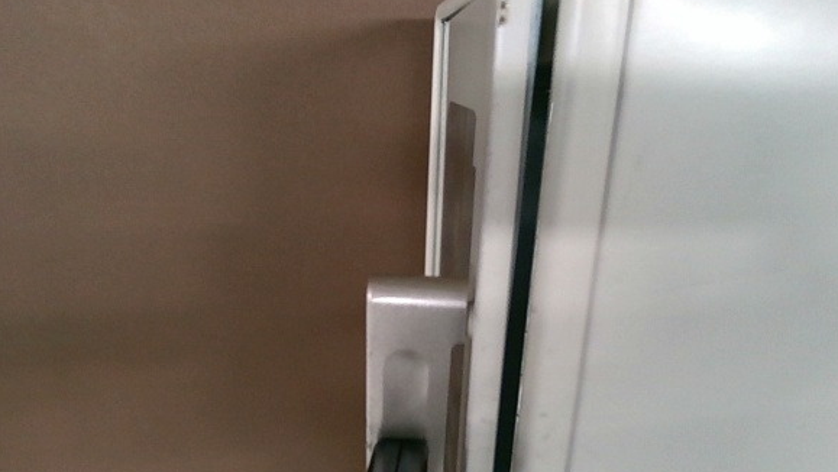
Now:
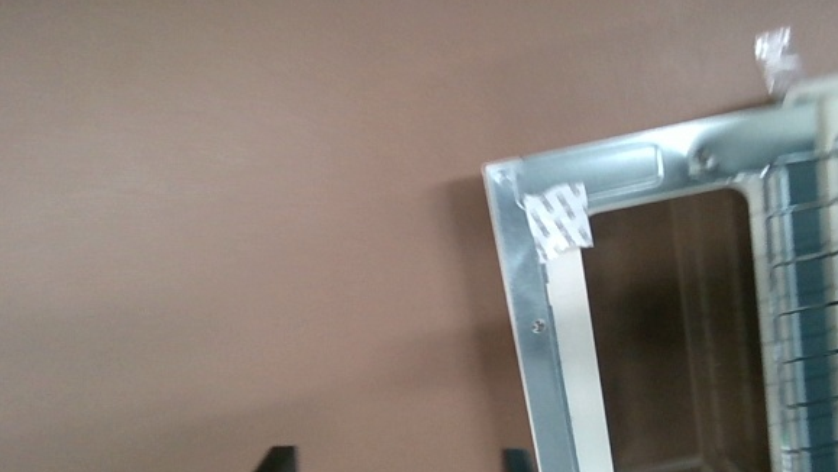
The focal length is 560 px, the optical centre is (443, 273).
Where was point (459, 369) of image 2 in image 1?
[71, 236]
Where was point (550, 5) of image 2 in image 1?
out of view
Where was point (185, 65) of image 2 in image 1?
out of view
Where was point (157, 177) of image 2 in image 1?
out of view
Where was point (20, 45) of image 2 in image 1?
out of view
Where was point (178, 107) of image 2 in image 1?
out of view
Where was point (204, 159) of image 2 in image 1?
out of view
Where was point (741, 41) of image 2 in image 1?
out of view
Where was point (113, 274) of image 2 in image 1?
out of view
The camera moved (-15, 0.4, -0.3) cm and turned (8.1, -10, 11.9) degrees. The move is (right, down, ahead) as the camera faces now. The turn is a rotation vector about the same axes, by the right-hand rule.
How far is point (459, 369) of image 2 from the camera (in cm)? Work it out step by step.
Match in image 1: (71, 236)
Lens distortion: small
Corrected for the turn = (71, 236) rotated by (-8.1, 10, -11.9) degrees = (203, 376)
Disparity in x = 203 - 459 = -256 px
Pixels from centre = 203 - 443 = -240 px
Depth = (focal length · move right - pixels from centre · move ahead) / disparity = (560 · (-15) - (-240) · (-0.3)) / (-256) = (-8400 - 72) / (-256) = -8472 / (-256) = 33.1 cm
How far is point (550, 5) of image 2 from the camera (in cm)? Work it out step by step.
Match in image 1: out of view, so can't triangulate
Estimated depth ≈ 29.6 cm
